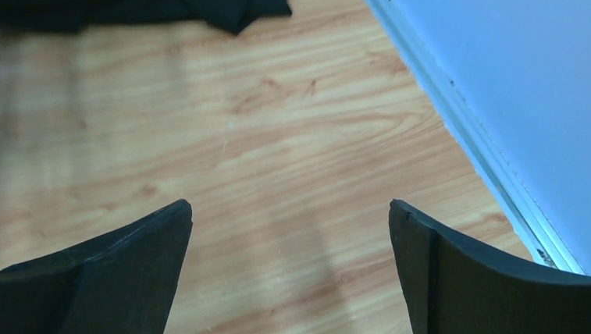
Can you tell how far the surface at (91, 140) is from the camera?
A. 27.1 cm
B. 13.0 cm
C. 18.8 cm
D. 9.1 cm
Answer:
A
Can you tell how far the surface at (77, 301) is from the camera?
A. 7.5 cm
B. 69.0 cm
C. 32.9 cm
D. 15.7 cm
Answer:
A
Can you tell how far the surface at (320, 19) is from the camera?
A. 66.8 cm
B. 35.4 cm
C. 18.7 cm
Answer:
B
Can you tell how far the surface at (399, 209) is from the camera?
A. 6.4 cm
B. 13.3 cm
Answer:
B
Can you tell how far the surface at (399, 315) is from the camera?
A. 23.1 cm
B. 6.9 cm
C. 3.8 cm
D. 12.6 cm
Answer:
A
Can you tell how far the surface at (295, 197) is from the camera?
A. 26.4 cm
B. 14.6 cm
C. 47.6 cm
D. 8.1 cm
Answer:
A
